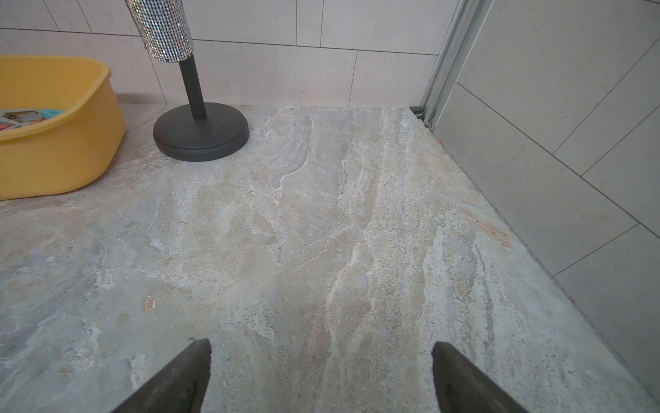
1. Alignment to the yellow storage box @ (56, 154), two components please: lateral and vertical. In mm, please. Format: JSON Count left and up as positive.
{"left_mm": 227, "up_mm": 47}
